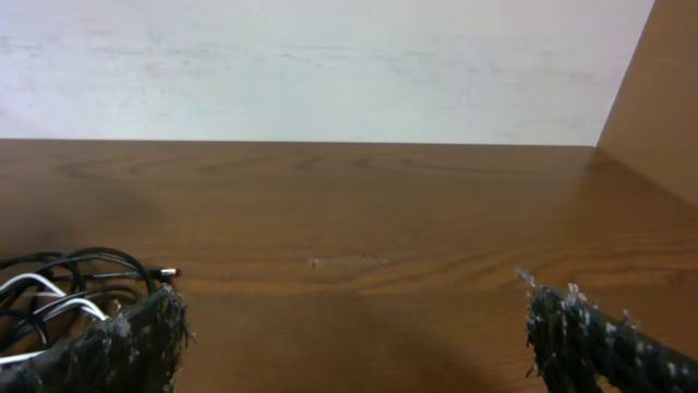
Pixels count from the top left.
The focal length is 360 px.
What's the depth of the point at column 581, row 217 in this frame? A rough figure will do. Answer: Roughly 46 cm from the viewpoint.
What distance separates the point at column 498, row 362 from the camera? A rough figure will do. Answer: Roughly 27 cm.
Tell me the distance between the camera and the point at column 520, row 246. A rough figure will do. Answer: Roughly 40 cm.
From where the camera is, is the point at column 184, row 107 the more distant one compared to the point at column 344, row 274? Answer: yes
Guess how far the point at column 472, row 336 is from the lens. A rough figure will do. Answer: 29 cm from the camera.
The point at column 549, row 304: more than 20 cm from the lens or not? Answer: no
